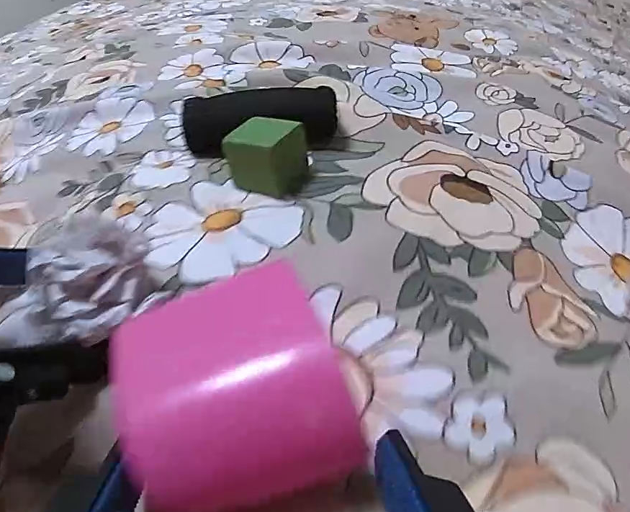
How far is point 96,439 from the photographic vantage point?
0.118 meters

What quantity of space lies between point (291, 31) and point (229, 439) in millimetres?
442

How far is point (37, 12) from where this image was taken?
1509 mm

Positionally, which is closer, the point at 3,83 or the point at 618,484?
the point at 618,484

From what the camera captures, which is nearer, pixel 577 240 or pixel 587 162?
pixel 577 240

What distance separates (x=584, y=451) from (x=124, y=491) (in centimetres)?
13.7

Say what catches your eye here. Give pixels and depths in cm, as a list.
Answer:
- pink cup (237, 393): 9.0 cm

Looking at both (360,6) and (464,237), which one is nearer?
(464,237)

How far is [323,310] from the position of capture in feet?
0.524

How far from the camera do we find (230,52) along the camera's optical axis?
368 millimetres

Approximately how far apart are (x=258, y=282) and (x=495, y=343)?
91mm

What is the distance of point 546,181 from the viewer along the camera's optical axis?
0.225m

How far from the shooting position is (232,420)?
8.8cm

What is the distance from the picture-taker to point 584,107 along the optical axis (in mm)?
315

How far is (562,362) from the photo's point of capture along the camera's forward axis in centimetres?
14.1

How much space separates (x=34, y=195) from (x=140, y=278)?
0.137 meters

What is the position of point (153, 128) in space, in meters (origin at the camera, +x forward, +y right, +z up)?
(0.263, -0.100, 0.085)

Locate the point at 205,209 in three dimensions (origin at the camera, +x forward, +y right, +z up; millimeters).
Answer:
(204, -51, 23)
